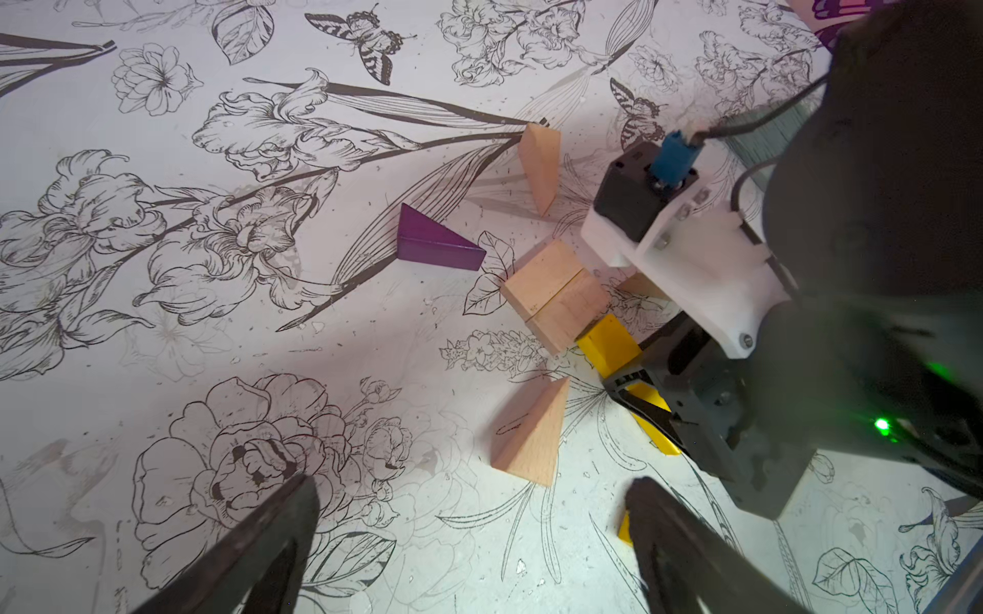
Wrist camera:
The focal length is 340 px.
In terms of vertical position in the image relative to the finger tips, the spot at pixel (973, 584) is further down.
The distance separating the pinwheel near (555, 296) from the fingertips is 16.6 centimeters.
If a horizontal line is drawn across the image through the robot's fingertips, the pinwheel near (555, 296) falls above it.
